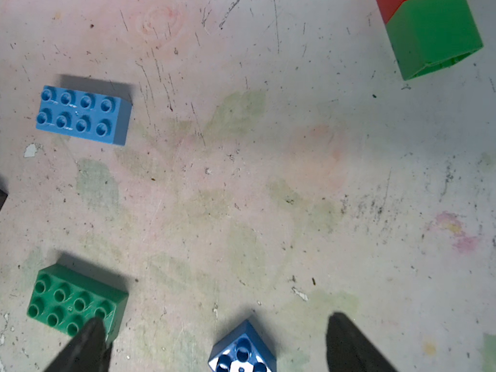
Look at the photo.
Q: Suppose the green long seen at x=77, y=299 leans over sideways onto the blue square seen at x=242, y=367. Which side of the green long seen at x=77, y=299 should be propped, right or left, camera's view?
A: Right
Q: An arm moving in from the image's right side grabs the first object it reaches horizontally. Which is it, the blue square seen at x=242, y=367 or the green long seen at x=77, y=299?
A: The blue square
